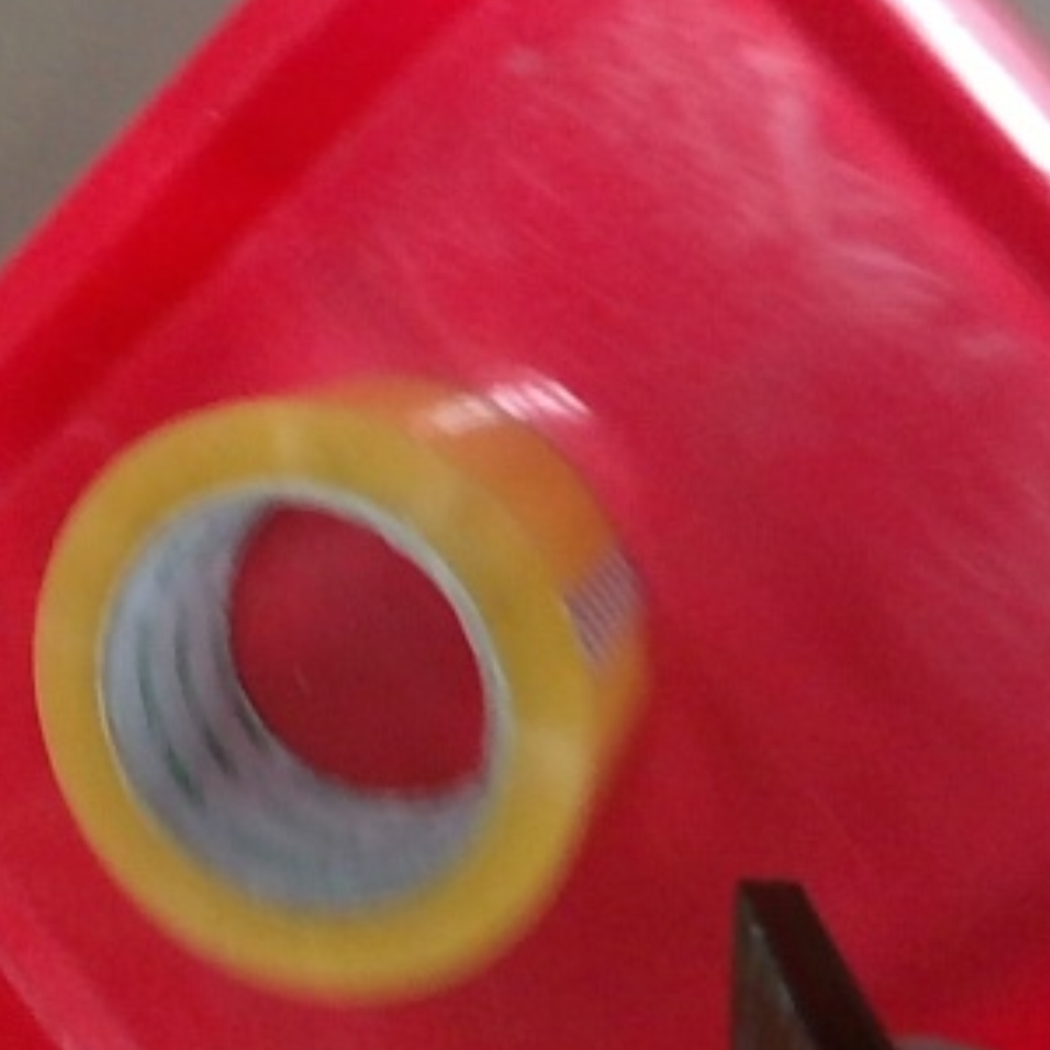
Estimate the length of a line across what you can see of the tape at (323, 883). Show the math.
Physical size ≈ 11.0 cm
Edge pixels: (302, 396), (388, 996)
Size in the image = √((388 − 302)² + (996 − 396)²) = 606 px
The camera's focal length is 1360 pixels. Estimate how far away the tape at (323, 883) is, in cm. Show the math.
Depth = focal length × physical size ÷ size in the image = 1360 × 11.0 ÷ 606 = 24.7 cm
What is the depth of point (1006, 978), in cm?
26.0
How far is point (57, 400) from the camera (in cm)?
31.2
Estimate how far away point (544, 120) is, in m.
0.270
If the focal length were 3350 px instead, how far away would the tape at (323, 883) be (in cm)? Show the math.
Depth = focal length × physical size ÷ size in the image = 3350 × 11.0 ÷ 606 = 60.8 cm
